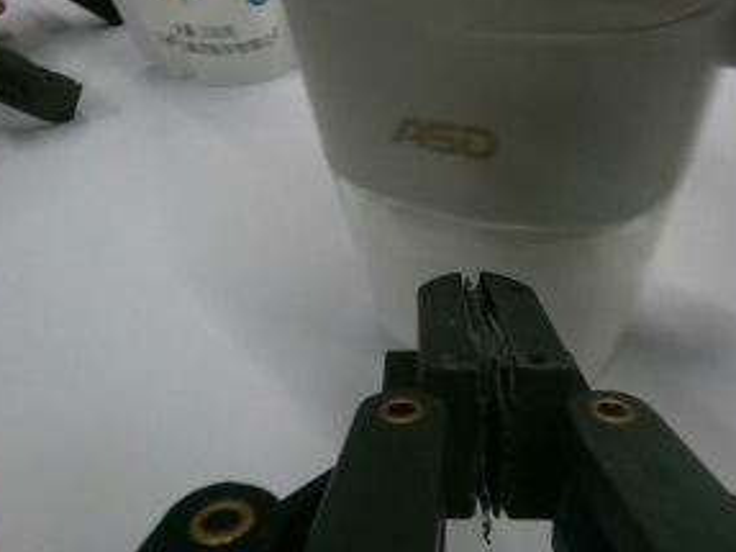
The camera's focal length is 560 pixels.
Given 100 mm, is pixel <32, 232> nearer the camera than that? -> Nope
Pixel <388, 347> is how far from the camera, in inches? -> 6.5 in
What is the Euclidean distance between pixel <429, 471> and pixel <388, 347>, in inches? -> 4.1 in
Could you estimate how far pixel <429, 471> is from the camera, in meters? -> 0.061 m
